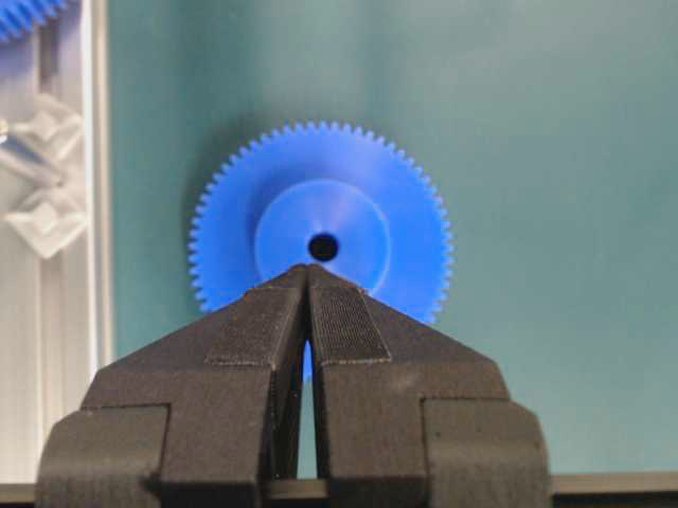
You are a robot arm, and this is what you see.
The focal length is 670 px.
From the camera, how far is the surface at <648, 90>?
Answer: about 306 millimeters
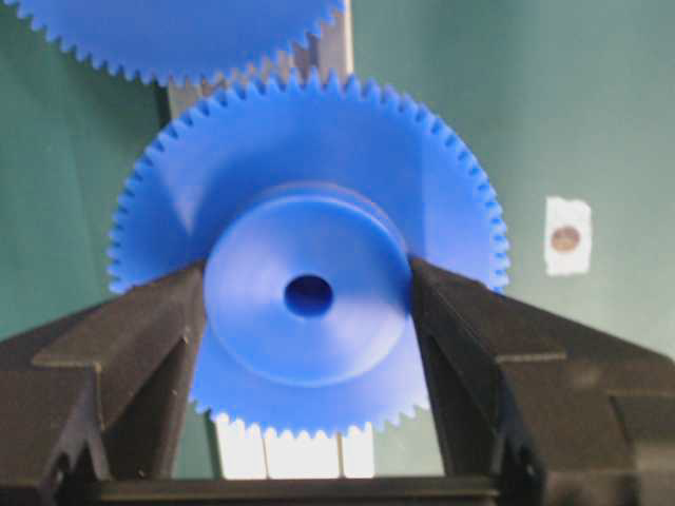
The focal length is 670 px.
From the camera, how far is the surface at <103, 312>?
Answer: about 124 millimeters
